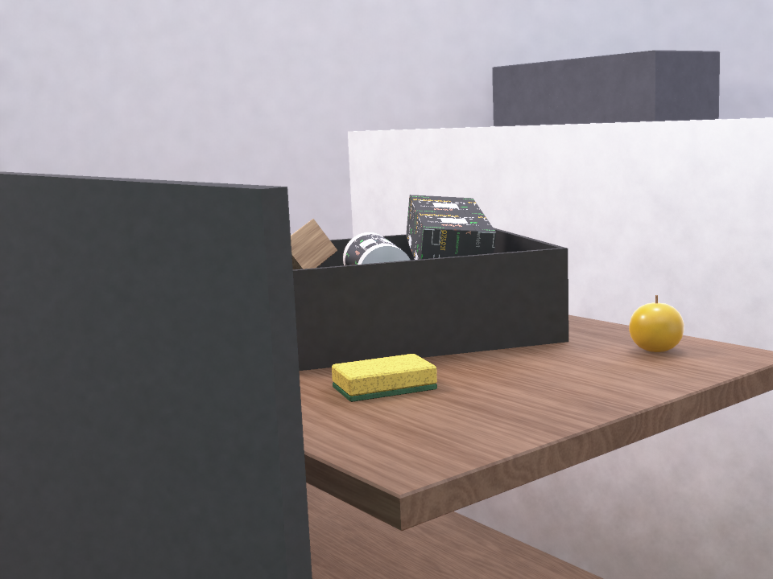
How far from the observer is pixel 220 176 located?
14.382 feet

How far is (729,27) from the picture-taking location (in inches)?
158.32

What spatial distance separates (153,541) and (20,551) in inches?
19.58

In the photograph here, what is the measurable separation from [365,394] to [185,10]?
3677 mm

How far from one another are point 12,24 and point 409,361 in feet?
13.137

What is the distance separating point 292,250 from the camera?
1.171 m

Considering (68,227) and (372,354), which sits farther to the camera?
(372,354)

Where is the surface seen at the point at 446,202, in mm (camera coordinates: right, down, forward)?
(84, -122, 1300)

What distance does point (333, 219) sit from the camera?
4362mm

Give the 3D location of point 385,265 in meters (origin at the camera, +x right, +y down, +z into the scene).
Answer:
(-0.001, -0.028, 1.106)

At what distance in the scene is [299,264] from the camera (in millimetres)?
1170

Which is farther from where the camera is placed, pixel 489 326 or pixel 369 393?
pixel 489 326

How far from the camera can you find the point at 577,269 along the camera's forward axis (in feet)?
5.803

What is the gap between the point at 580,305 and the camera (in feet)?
5.823

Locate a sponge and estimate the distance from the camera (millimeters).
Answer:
(383,377), 977 millimeters

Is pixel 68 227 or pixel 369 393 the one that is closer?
pixel 68 227

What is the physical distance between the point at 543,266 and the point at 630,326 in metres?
0.130

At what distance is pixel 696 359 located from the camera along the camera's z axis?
3.516 feet
